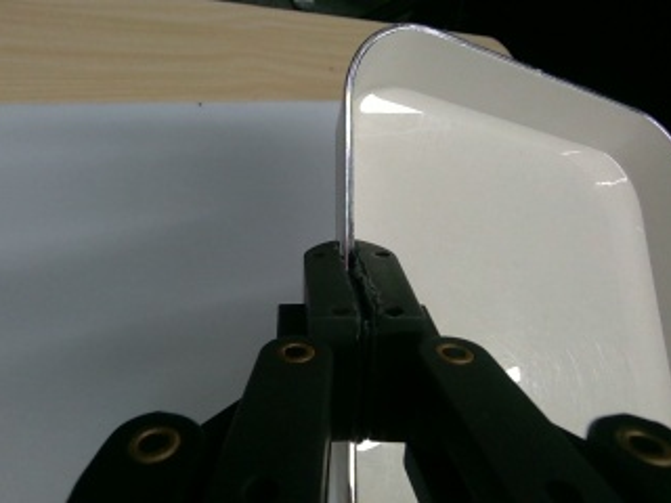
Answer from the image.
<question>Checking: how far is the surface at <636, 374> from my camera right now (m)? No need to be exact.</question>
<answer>Estimated at 0.17 m.</answer>
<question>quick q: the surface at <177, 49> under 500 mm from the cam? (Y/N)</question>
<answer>Y</answer>
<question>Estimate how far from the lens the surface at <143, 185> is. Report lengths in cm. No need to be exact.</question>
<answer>It's roughly 20 cm from the lens.</answer>
